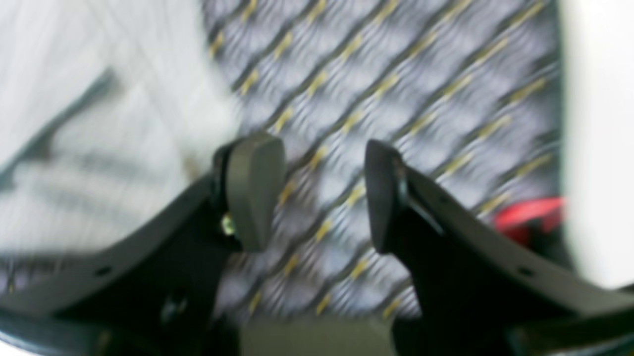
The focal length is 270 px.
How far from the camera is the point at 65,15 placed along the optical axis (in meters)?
0.159

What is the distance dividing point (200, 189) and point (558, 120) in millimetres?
188

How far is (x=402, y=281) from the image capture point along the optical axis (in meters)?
0.150

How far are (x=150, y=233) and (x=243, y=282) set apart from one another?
9.4 cm

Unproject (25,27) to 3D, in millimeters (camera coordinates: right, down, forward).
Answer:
(-176, -91, 159)

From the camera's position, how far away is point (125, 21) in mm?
158

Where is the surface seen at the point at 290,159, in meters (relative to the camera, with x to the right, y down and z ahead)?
(-0.015, -0.011, 0.154)

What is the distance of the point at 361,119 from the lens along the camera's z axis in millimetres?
154

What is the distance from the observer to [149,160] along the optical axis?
15.4 cm

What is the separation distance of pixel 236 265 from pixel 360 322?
75 millimetres

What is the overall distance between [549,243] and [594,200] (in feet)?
0.115

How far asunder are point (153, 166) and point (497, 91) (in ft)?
0.654

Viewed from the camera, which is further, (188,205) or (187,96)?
(187,96)

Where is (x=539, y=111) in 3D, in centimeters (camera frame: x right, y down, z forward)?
(12.5, -3.8, 15.1)

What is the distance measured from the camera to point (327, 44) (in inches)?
6.13

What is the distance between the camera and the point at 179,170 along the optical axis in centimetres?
15.3

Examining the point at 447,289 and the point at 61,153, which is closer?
the point at 447,289

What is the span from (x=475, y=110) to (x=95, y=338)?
0.178m

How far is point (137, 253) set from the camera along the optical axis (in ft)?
0.198

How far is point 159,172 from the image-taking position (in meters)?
0.153
